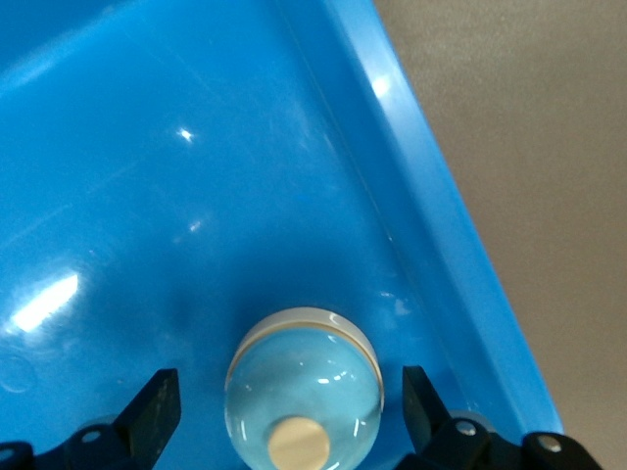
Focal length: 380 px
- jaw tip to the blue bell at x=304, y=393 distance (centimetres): 4.0
